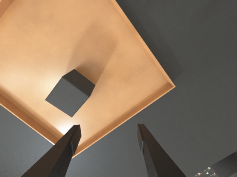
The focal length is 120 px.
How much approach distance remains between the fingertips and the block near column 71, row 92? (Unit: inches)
1.4 in

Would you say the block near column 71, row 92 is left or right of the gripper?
left

